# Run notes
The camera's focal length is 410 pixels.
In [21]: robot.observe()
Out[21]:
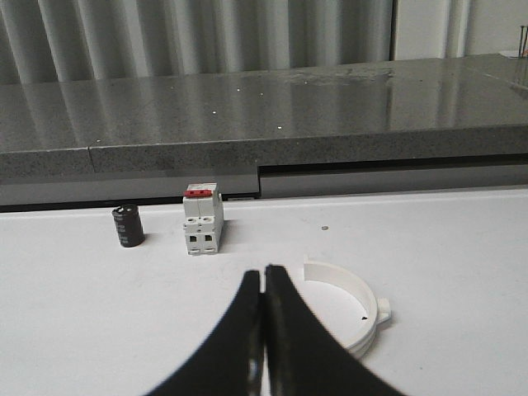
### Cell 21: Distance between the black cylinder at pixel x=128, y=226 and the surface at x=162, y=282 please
about 9.7 centimetres

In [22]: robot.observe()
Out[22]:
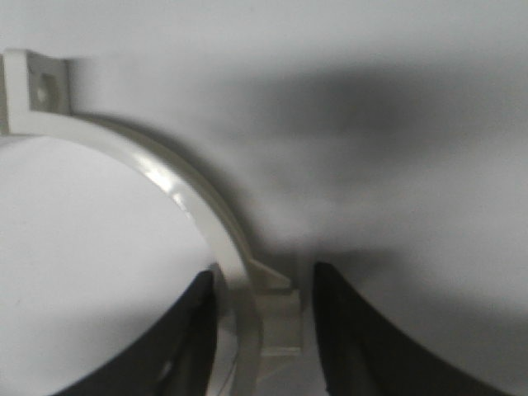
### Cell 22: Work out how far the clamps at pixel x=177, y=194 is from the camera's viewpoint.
about 10.2 centimetres

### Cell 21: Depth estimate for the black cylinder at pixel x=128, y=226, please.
about 49.5 centimetres

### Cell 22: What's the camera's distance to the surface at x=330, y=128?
about 11.8 centimetres

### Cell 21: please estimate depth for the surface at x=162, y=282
about 43.7 centimetres

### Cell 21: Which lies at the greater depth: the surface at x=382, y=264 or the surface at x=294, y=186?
the surface at x=294, y=186

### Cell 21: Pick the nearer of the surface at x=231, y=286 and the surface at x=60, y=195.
the surface at x=231, y=286

